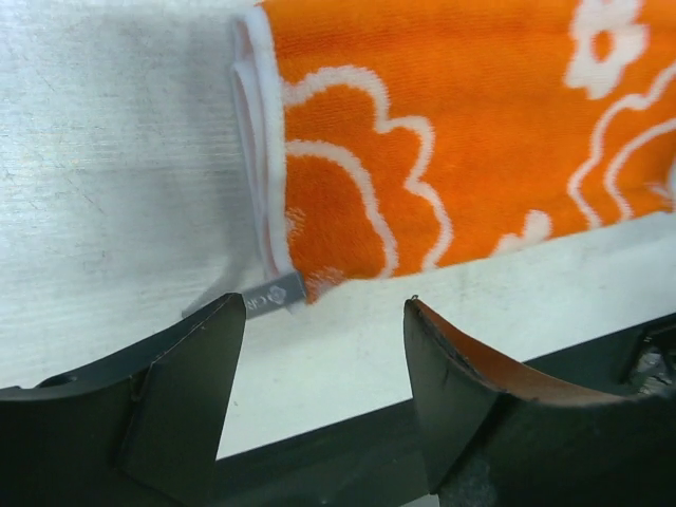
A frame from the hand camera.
### Distance of point (231, 64) from the lens?
[A] 2.8 inches [B] 5.9 inches [C] 12.7 inches [D] 27.1 inches
B

### Distance of point (624, 50) from the lens?
[A] 2.2 inches [B] 3.3 inches [C] 7.5 inches [D] 5.0 inches
C

### Distance of point (142, 292) from the lens?
[A] 14.3 inches [B] 6.9 inches
B

